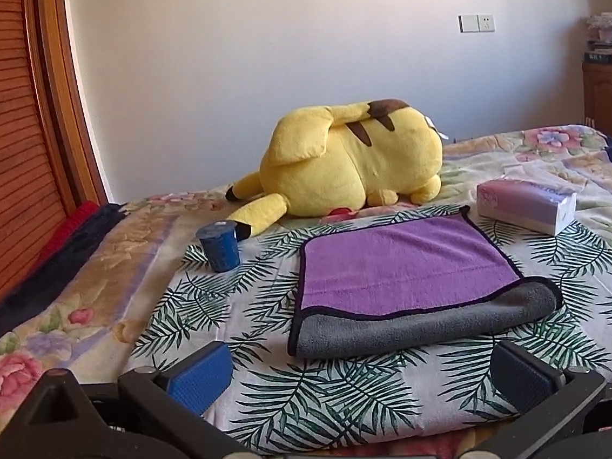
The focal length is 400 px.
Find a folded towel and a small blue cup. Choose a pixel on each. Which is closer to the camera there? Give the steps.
Folded towel: at (404, 283), depth ≈ 51.8 cm
Small blue cup: at (220, 248), depth ≈ 59.9 cm
Comparison: 51.8 < 59.9
Answer: folded towel
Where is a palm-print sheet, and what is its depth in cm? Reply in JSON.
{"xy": [339, 391], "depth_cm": 36.3}
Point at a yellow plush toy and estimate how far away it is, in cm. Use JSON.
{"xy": [350, 169], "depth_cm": 80.0}
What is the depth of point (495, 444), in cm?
6.6
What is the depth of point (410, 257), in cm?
57.6
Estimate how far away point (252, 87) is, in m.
1.645
